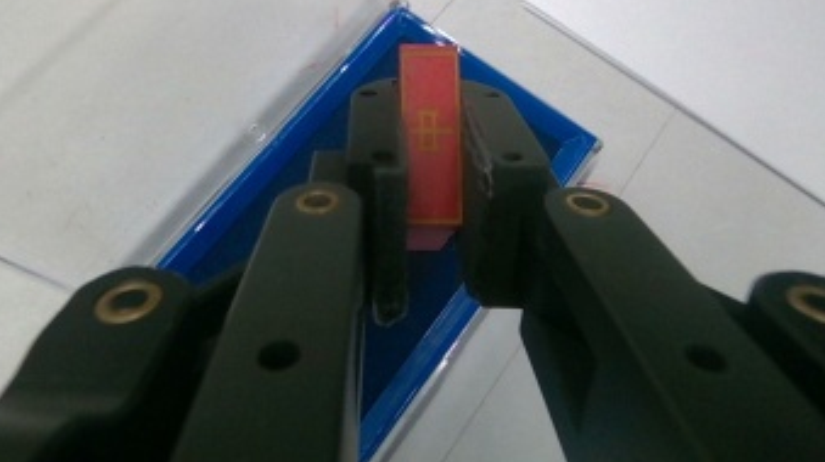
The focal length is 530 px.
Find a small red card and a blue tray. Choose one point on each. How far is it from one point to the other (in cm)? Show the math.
Small red card: at (431, 117), depth: about 10.6 cm
Blue tray: at (407, 348), depth: about 15.0 cm
Difference in the image plane: about 6.1 cm
Depth difference = 15.0 - 10.6 = 4.4 cm
Straight-line distance = sqrt(difference in the image plane^2 + depth difference^2) = sqrt(6.1^2 + 4.4^2) = 7.5 cm
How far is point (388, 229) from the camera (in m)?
0.09
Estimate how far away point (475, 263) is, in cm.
9.1
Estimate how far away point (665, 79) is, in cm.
19.4
